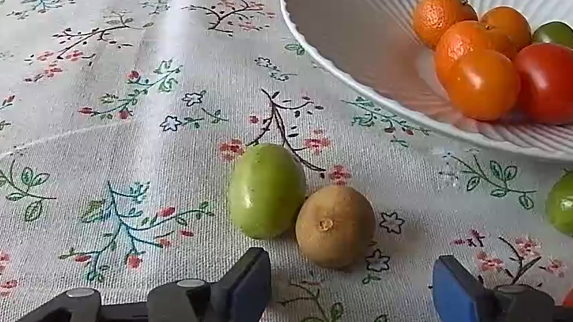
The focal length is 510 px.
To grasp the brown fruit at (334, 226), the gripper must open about 0.03 meters.
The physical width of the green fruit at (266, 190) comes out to 0.03 meters.
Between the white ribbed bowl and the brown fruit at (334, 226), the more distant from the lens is the white ribbed bowl.
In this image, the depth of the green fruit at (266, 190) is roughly 0.16 meters.
